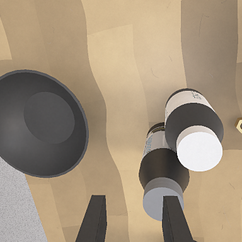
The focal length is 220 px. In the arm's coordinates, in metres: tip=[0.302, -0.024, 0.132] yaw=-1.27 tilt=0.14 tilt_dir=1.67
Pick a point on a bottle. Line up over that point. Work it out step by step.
Bottle: pixel (161, 172)
Going straight down, the gripper lands at: (152, 117)
Gap right in the image ≈ 0.014 m
Gap up in the image ≈ -0.013 m
Image right, in the arm's axes = (cos(yaw), sin(yaw)) = (cos(-1.27), sin(-1.27)) = (0.296, -0.955)
Image up, in the arm's axes = (-sin(yaw), cos(yaw)) = (0.955, 0.296)
Move = gap right × image right + gap up × image up = 0.014 × (0.296, -0.955) + (-0.013) × (0.955, 0.296) = (-0.008, -0.017) m
New position = tip + move = (0.302, -0.024) + (-0.008, -0.017) = (0.294, -0.041) m
Distance to move = √((-0.008)² + (-0.017)²) = 0.019 m
Lined up before the move (within 0.02 m)? 0.019 < 0.02, so yes
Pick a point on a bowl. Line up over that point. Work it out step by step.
Bowl: pixel (35, 123)
Going straight down, the gripper lands at: (152, 117)
Gap right in the image ≈ -0.155 m
Gap up in the image ≈ -0.014 m
Image right, in the arm's axes = (cos(yaw), sin(yaw)) = (cos(-1.27), sin(-1.27)) = (0.296, -0.955)
Image up, in the arm's axes = (-sin(yaw), cos(yaw)) = (0.955, 0.296)
Move = gap right × image right + gap up × image up = -0.155 × (0.296, -0.955) + (-0.014) × (0.955, 0.296) = (-0.059, 0.144) m
New position = tip + move = (0.302, -0.024) + (-0.059, 0.144) = (0.243, 0.120) m
Distance to move = √((-0.059)² + 0.144²) = 0.156 m
Lined up before the move (within 0.02 m)? 0.156 ≥ 0.02, so no
